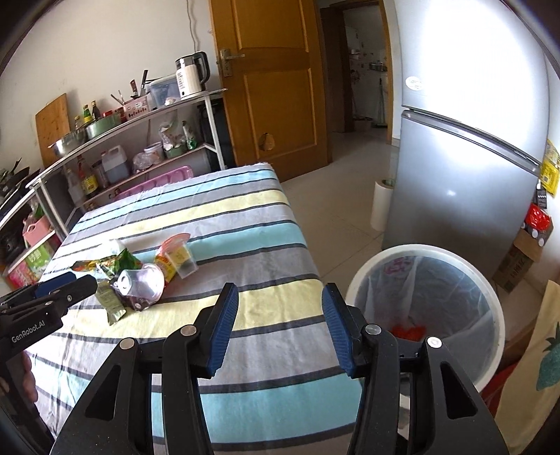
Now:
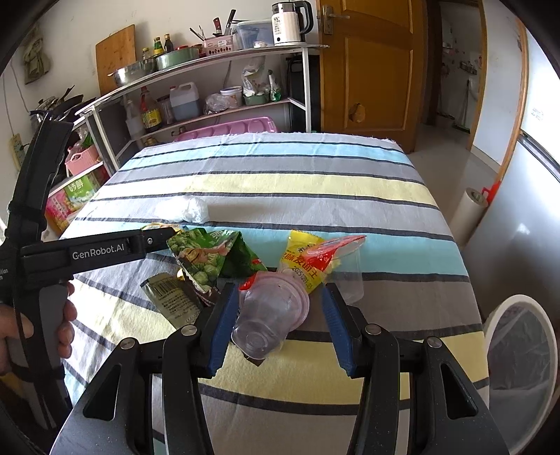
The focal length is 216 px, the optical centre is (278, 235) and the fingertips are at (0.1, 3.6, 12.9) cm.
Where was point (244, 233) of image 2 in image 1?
[142, 254]
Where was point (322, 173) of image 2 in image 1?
[196, 205]
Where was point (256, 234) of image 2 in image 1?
[148, 254]
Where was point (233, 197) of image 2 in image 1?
[140, 235]
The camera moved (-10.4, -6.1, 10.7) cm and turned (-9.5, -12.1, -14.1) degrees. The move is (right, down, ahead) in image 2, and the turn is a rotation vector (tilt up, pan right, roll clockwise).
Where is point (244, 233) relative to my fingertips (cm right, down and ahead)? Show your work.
Same point in image 1: (142, 254)
Lens distortion: too large to triangulate
Depth ≈ 21.1 cm
Right of the camera = (x - centre x) * depth / focal length = (244 - 278) * 21.1 / 216 = -3.3 cm
Down from the camera = (y - centre y) * depth / focal length = (233 - 235) * 21.1 / 216 = -0.2 cm
Offset = (right, down, depth) - fingertips = (-3.3, -0.2, 21.1) - (0.1, 3.6, 12.9) = (-3.4, -3.8, 8.2) cm
Would closing now pinch that exact spot? no
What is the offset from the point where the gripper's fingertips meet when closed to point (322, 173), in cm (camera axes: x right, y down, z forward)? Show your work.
Same point in image 1: (196, 205)
Lens distortion: too large to triangulate
Depth ≈ 27.2 cm
Right of the camera ≈ 5.8 cm
Down from the camera ≈ -8.1 cm
Offset = (right, down, depth) - fingertips = (5.8, -8.1, 27.2) - (0.1, 3.6, 12.9) = (5.7, -11.7, 14.3) cm
Would closing now pinch that exact spot? no
